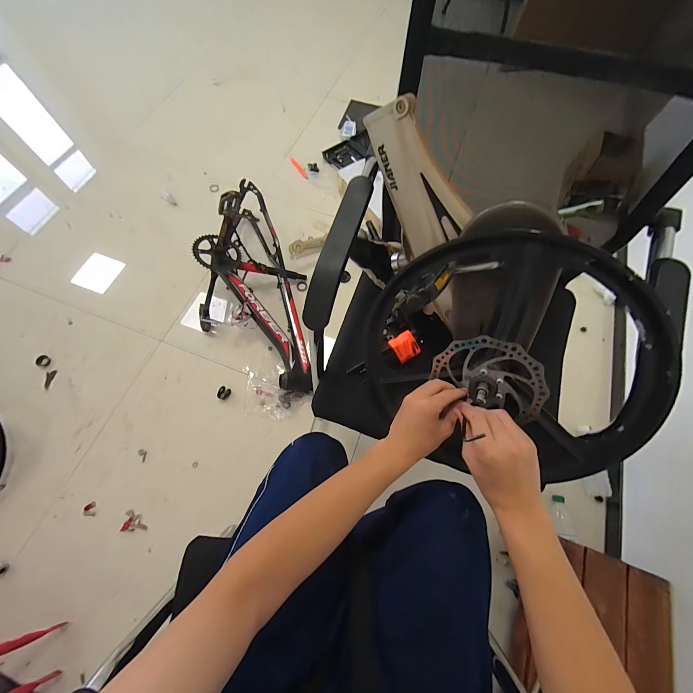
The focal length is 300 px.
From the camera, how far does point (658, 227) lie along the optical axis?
47.2cm

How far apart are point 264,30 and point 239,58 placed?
0.997ft

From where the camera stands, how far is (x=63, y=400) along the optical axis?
1.054 m

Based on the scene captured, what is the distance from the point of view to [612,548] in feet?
2.820

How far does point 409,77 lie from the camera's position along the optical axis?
458mm

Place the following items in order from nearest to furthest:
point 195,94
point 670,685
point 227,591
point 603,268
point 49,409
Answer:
point 227,591 < point 603,268 < point 670,685 < point 49,409 < point 195,94

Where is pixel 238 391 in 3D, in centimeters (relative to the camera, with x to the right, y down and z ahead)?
(-37.8, 15.9, 104.6)

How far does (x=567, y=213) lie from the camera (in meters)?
0.449

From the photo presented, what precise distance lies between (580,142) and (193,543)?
2098mm

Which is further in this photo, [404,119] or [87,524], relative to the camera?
[87,524]

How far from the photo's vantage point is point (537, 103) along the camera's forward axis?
1447 millimetres

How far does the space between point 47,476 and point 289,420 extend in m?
0.774

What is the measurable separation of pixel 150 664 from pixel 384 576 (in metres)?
0.323

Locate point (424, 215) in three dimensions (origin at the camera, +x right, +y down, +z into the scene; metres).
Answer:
(0.127, -0.213, 0.485)

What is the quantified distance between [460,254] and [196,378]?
96.8cm

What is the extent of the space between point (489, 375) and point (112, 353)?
1277 millimetres

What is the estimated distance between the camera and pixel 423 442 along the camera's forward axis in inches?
15.56

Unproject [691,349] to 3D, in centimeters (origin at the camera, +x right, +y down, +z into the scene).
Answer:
(96.7, 0.7, 83.5)

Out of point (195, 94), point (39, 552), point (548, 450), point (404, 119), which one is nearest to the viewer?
point (404, 119)

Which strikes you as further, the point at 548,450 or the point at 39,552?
the point at 39,552

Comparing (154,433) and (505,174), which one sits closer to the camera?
(154,433)

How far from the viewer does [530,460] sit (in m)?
0.324

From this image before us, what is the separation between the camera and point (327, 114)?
1609 mm
